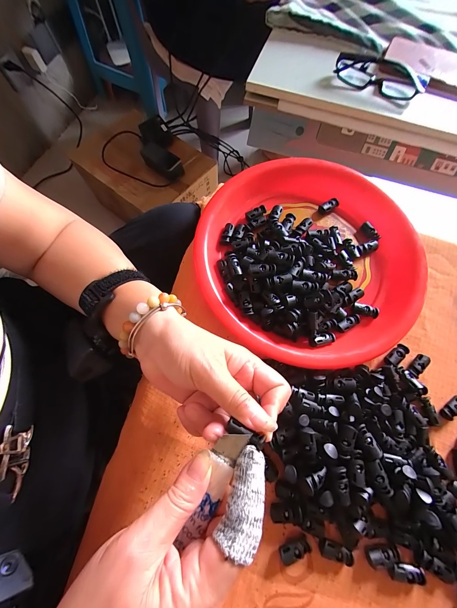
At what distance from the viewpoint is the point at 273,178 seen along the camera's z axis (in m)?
0.313

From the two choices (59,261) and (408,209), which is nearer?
(59,261)

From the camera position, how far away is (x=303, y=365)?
0.234 m

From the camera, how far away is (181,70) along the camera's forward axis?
68.4 cm

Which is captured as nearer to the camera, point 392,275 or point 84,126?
point 392,275

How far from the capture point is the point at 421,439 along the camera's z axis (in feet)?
0.754

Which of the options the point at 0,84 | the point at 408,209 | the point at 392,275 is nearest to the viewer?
the point at 392,275

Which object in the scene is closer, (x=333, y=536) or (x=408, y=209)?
(x=333, y=536)

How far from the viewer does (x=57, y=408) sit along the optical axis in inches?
11.49

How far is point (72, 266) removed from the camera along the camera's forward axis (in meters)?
0.239

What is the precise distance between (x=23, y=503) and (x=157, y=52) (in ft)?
3.410

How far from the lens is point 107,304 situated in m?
0.216

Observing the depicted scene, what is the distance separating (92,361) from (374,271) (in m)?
0.325

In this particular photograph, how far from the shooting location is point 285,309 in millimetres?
245

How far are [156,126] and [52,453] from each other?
822 millimetres

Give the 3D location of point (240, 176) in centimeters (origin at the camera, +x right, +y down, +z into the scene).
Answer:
(1.5, -16.0, 29.9)

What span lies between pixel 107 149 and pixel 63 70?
471mm

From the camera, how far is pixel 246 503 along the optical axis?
13.3cm

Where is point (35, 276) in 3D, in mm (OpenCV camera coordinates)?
(-214, -30, 263)

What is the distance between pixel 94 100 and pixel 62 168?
0.365 m

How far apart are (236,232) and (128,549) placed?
27.8 cm

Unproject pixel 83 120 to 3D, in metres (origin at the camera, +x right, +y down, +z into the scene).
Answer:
(-0.610, -0.771, 0.999)

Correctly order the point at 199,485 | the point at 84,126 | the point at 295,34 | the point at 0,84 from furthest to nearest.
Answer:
the point at 84,126, the point at 0,84, the point at 295,34, the point at 199,485
